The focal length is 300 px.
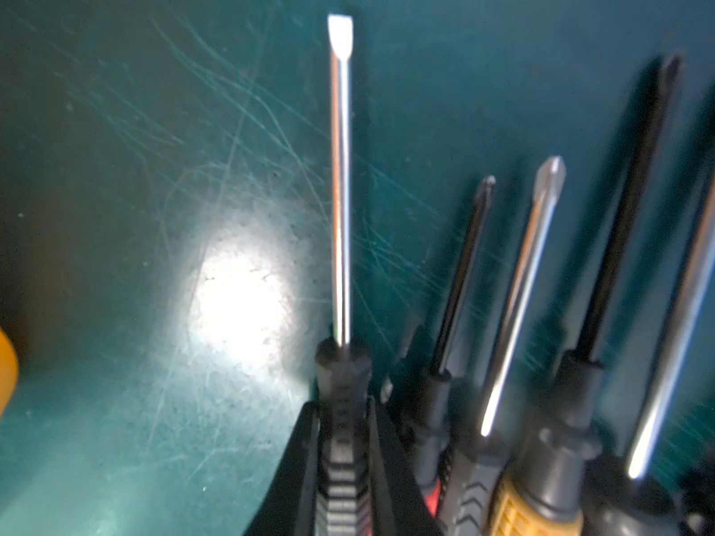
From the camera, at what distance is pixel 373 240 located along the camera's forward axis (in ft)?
0.261

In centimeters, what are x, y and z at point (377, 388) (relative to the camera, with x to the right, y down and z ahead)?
(0.6, 3.5, 9.5)

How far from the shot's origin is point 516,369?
93 mm

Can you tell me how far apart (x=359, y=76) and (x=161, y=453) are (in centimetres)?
13.2

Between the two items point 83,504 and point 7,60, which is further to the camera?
point 83,504

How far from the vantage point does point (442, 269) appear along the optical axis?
0.270ft

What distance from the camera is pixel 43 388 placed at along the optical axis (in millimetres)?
95

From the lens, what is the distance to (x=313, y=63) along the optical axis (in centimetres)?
6.6

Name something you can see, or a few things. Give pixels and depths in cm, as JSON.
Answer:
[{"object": "flat-blade screwdriver", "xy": [339, 186], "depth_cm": 7.2}]

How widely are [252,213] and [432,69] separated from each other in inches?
2.08

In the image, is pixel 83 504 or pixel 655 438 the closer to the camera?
pixel 655 438

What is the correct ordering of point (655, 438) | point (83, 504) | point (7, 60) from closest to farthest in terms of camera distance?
point (7, 60) < point (655, 438) < point (83, 504)

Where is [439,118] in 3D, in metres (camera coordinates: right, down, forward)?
(0.018, -0.032, 0.070)

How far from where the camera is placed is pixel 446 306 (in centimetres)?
8.6

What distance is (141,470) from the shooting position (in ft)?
0.354

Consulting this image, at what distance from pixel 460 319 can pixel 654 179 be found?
0.053 metres

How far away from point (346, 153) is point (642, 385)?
0.339 ft

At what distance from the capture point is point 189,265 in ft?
0.266
